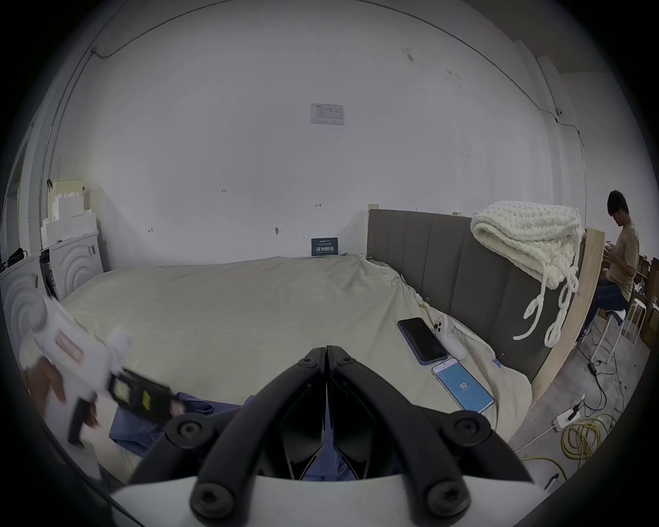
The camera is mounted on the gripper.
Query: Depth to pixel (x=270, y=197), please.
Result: 114.4 centimetres
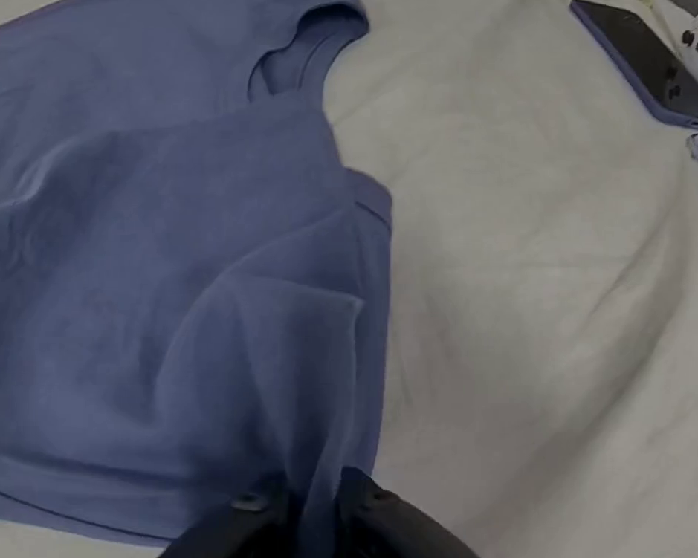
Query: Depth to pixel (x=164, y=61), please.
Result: 23.5 centimetres
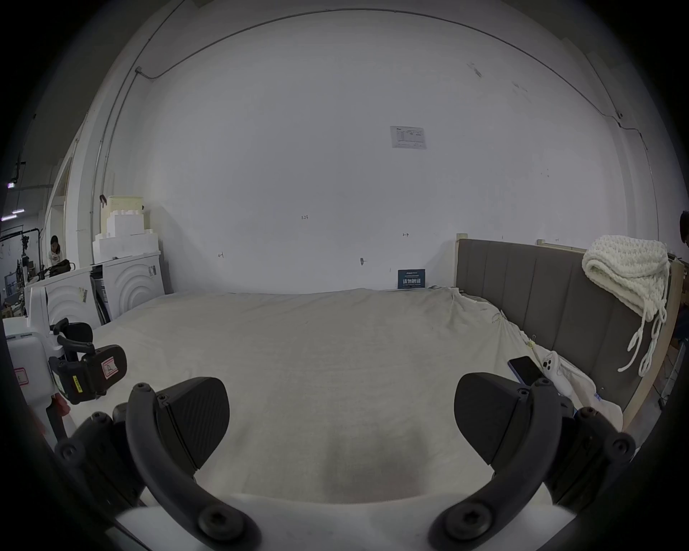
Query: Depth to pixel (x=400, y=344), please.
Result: 58.3 centimetres
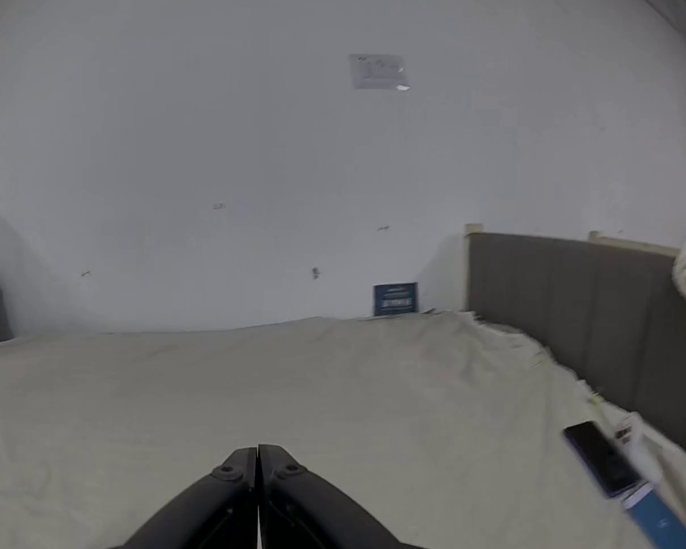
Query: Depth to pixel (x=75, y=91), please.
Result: 94.9 centimetres
